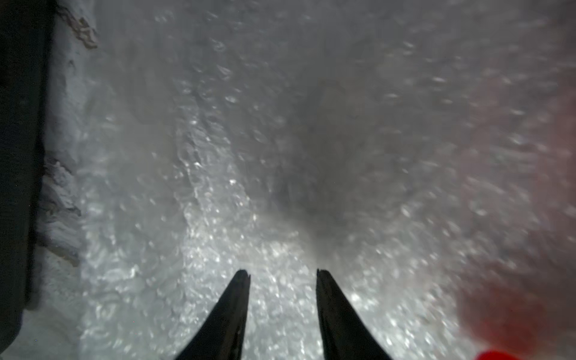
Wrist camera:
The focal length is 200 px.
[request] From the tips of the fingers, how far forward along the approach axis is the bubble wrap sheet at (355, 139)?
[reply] about 2.7 cm
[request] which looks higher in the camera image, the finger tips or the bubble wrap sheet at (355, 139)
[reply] the bubble wrap sheet at (355, 139)
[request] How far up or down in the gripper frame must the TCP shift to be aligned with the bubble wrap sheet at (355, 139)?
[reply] 5.8 cm up
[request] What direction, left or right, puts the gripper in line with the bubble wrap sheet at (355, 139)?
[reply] right
